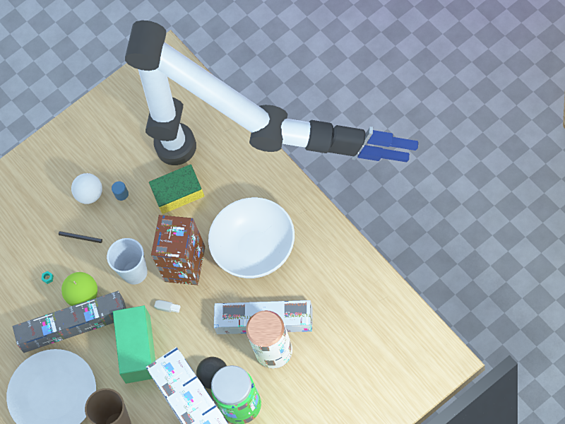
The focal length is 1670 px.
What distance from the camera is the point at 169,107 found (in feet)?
9.719

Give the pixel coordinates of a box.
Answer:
(68, 322)

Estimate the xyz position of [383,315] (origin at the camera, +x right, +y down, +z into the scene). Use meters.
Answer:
(0.178, 0.183, 2.953)

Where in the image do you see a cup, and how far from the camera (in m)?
[128,260], 3.045 m

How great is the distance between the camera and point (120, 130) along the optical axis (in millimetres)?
3173

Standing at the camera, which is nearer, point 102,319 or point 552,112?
point 102,319

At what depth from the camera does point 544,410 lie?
3799 mm

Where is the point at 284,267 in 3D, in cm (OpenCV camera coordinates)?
(0.4, 10.0, 301.5)

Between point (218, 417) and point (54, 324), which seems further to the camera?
point (54, 324)

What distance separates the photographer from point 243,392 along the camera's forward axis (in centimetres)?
280.2

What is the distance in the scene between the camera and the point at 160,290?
302.7 centimetres

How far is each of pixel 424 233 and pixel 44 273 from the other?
1.232 metres

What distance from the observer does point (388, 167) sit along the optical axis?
13.444ft

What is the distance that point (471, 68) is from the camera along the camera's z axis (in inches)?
164.60

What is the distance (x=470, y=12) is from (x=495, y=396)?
1675mm

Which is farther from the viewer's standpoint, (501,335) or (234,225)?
(501,335)

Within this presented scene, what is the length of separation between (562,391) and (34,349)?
135.9 centimetres

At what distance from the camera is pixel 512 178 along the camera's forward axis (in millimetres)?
4044

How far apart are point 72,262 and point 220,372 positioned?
1.367ft
